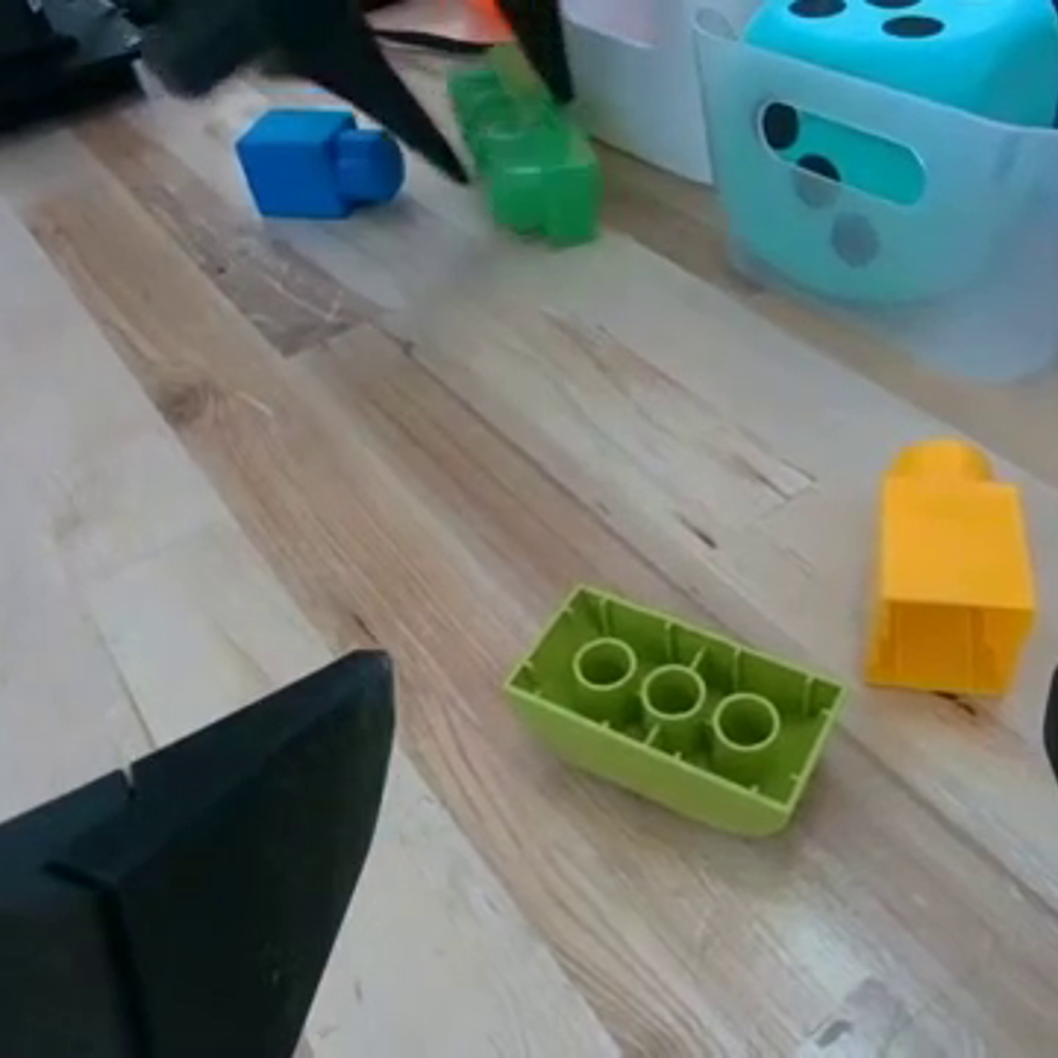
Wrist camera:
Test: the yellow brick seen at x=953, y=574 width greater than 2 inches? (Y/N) N
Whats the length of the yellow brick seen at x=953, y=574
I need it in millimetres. 61
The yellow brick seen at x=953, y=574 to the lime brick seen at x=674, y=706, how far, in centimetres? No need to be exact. 6
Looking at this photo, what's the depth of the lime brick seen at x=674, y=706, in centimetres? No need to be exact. 20
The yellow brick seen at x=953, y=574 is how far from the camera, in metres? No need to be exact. 0.20
